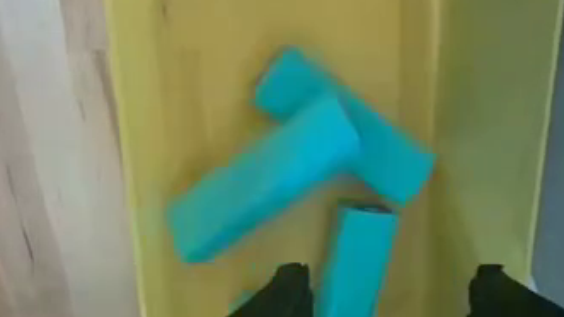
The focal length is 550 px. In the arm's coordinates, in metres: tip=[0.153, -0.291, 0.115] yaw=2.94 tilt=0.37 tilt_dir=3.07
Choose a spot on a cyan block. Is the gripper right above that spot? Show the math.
Cyan block: pixel (305, 152)
Spot straight below the gripper: (279, 177)
Gap right in the image ≈ 0.009 m
Gap up in the image ≈ 0.008 m
Image right, in the arm's axes = (cos(yaw), sin(yaw)) = (cos(2.94), sin(2.94)) = (-0.980, 0.200)
Image up, in the arm's axes = (-sin(yaw), cos(yaw)) = (-0.200, -0.980)
Move = gap right * image right + gap up * image up = 0.009 * (-0.980, 0.200) + 0.008 * (-0.200, -0.980) = (-0.010, -0.006) m
Goal = tip + move = (0.153, -0.291) + (-0.010, -0.006) = (0.143, -0.297) m
Length of the move = sqrt((-0.010)^2 + (-0.006)^2) = 0.012 m
Lined up (within 0.02 m)? 0.012 < 0.02, so yes
